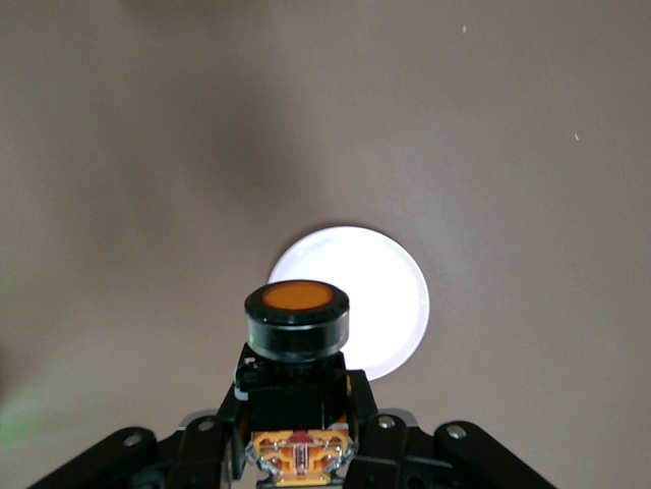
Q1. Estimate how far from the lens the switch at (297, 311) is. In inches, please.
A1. 5.1 in

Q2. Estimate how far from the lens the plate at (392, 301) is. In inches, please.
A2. 18.1 in

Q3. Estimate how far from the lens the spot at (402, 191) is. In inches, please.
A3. 17.4 in

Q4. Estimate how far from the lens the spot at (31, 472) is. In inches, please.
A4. 20.6 in

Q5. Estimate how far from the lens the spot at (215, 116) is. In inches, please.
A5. 17.2 in

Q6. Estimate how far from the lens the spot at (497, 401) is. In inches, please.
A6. 18.7 in

